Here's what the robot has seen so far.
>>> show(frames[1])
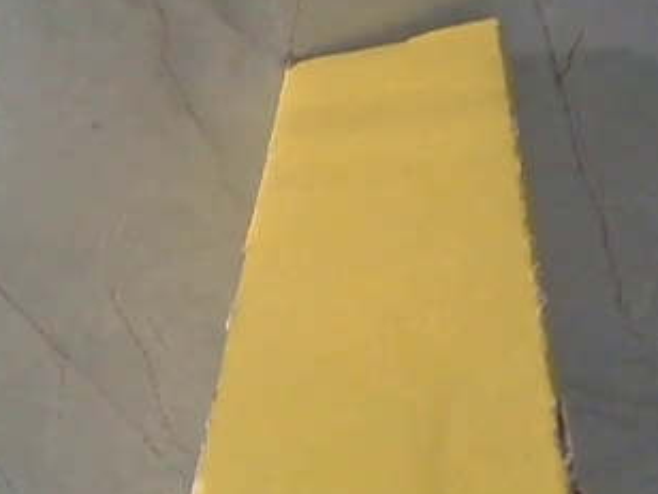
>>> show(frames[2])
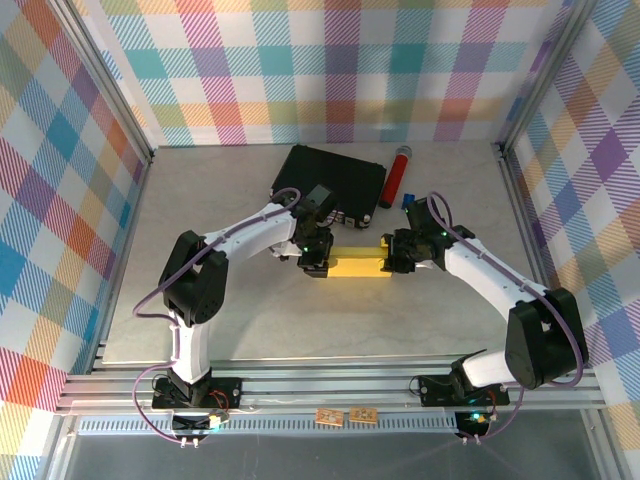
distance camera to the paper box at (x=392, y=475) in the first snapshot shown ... 7.0 cm.
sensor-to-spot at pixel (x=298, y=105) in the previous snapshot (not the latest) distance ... 11.3 cm.
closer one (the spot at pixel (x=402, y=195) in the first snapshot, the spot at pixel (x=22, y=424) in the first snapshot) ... The spot at pixel (x=402, y=195) in the first snapshot.
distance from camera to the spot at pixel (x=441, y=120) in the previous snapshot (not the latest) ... 10.3 cm.
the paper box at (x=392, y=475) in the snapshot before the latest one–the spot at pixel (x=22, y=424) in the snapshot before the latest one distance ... 12.2 cm.
